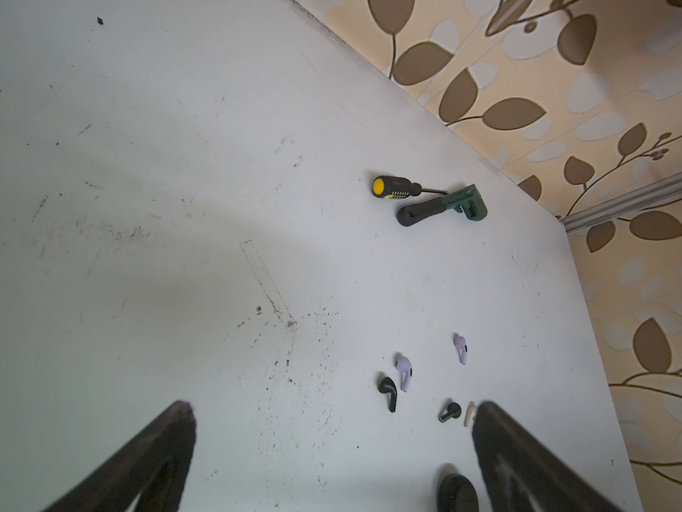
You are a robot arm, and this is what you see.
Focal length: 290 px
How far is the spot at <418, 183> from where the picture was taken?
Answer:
42.3 centimeters.
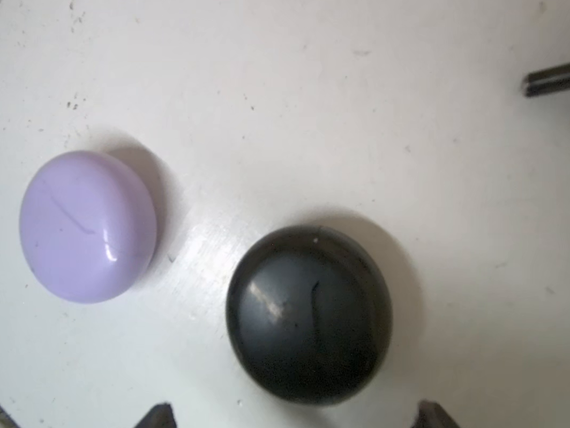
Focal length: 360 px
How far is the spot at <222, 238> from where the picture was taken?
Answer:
12.6 centimeters.
